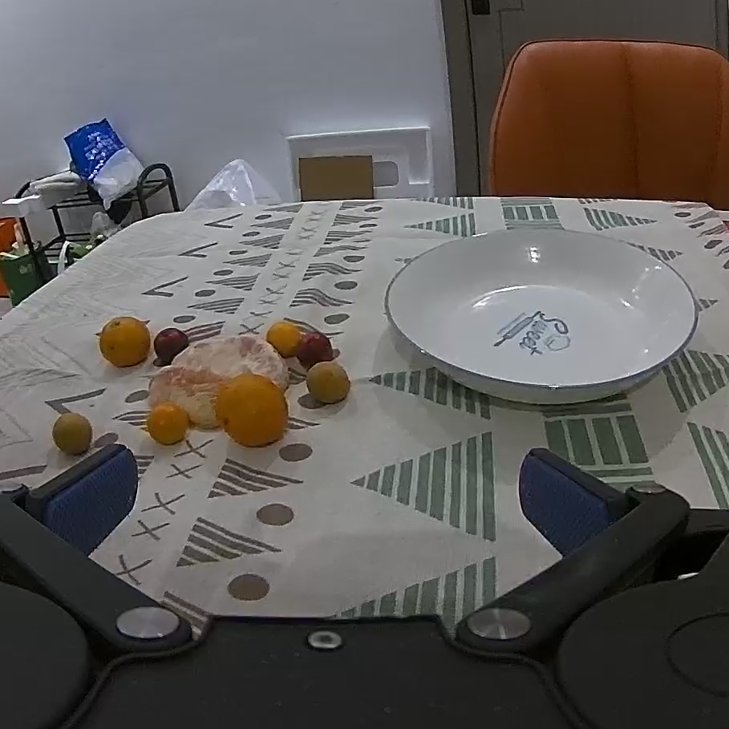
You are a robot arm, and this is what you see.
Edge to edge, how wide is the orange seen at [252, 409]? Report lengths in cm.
Roughly 3.9 cm.
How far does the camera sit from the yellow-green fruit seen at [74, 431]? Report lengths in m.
It's 0.346 m away.
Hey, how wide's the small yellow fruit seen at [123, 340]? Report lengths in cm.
It's about 3.9 cm across.
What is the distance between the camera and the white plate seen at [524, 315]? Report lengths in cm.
About 41.2 cm from the camera.
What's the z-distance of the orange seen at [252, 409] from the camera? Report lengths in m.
Maybe 0.326 m.
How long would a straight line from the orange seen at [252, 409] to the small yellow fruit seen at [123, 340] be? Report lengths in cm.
Around 15.2 cm, point to point.
